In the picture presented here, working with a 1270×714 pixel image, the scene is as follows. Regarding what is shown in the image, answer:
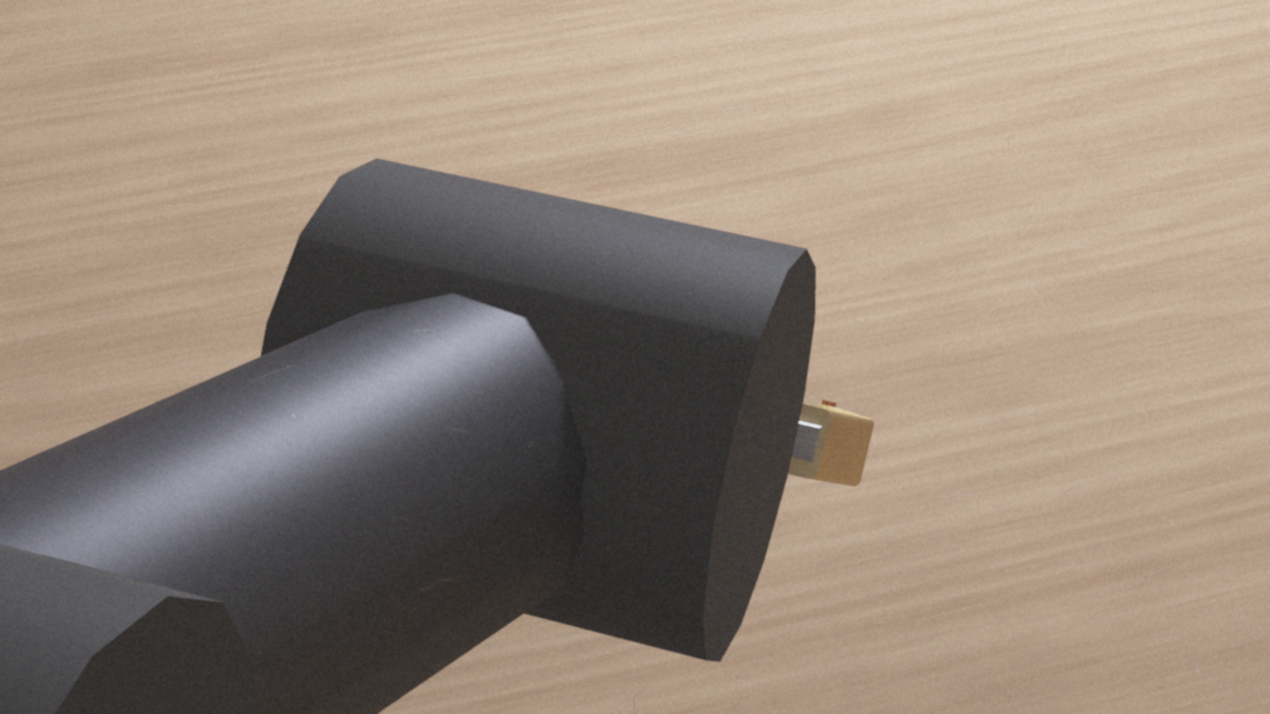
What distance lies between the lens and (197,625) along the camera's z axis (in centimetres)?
27.5

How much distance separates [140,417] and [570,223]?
9.9 cm

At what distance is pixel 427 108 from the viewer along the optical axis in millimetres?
1129

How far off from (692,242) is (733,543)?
0.06m

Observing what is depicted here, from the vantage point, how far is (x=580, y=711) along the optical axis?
0.83m

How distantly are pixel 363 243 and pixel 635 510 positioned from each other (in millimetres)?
74

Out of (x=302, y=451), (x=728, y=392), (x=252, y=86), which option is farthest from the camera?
(x=252, y=86)

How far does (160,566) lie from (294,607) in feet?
0.08

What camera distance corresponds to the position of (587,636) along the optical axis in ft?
2.82

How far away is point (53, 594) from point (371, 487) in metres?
0.08

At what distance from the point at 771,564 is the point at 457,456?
0.56 m

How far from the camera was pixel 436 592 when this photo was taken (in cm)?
33.8

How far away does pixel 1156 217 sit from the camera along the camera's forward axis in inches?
41.97

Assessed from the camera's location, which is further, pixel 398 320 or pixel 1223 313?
pixel 1223 313

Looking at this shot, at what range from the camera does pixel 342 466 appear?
1.076 feet

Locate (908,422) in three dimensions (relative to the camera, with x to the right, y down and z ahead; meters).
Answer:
(0.127, 0.031, 0.953)

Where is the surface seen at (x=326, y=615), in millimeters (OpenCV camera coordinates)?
(-47, 40, 314)

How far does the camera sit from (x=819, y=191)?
1.08 m

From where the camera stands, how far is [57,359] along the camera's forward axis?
0.98m

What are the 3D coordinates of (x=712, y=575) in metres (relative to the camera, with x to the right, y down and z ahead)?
(0.014, 0.040, 0.377)

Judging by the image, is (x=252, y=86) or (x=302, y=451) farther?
(x=252, y=86)

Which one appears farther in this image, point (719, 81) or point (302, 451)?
point (719, 81)

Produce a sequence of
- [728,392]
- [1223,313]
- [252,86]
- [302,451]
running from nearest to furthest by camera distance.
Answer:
[302,451], [728,392], [1223,313], [252,86]
